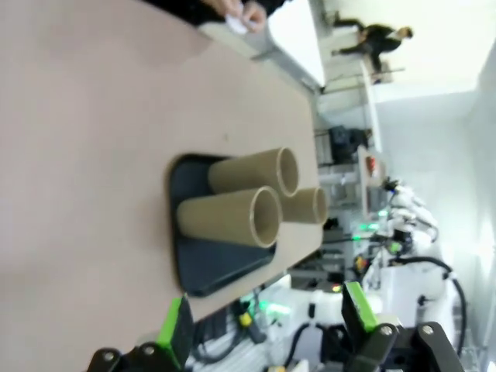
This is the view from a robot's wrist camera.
Tell me the distance from the camera to the cups. (Unit: inches) Digits only. 15.0
What width must the gripper clear to close on the cups (inches)? Digits only. 2.9
how long is the cups
(Unit: inches) Digits only. 6.6
